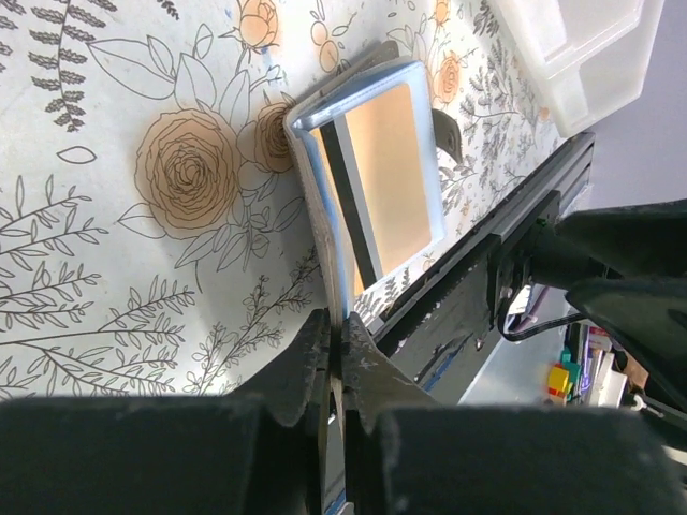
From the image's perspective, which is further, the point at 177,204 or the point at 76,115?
the point at 177,204

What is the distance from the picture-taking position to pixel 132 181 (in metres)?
0.13

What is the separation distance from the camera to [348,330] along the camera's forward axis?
0.12 m

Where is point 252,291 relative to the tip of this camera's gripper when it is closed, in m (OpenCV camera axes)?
(-0.032, -0.007, 0.031)

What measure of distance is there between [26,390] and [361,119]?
0.14 meters

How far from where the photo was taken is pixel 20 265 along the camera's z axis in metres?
0.11

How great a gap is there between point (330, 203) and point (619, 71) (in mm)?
352

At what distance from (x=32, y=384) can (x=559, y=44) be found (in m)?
0.33

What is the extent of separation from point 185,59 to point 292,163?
0.189ft

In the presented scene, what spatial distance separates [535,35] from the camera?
28.0cm

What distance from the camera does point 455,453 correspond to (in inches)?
1.24

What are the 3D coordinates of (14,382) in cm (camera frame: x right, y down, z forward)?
(-8.5, 3.2, 11.7)

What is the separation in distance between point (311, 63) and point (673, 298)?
0.16 m

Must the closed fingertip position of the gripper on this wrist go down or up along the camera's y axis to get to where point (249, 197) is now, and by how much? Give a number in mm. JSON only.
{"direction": "up", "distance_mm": 42}

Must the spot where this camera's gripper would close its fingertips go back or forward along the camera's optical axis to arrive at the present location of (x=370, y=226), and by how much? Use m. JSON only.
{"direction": "forward", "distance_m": 0.062}

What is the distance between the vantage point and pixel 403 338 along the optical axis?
0.973ft

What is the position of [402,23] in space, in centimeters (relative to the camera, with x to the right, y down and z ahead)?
(2.8, -11.4, 22.5)

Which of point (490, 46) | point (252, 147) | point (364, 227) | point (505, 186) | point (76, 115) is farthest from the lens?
point (505, 186)

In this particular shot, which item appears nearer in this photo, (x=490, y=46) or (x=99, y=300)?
(x=99, y=300)

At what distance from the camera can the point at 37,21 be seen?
10.6cm

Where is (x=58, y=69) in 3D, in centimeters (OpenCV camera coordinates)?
(-6.9, -4.6, 11.1)

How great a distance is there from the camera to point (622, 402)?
130.1 cm

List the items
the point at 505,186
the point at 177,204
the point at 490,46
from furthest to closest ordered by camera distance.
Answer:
the point at 505,186 > the point at 490,46 > the point at 177,204

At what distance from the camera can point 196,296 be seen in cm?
15.8

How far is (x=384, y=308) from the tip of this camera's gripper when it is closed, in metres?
0.12

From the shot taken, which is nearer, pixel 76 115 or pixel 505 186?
pixel 76 115

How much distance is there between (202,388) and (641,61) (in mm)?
433
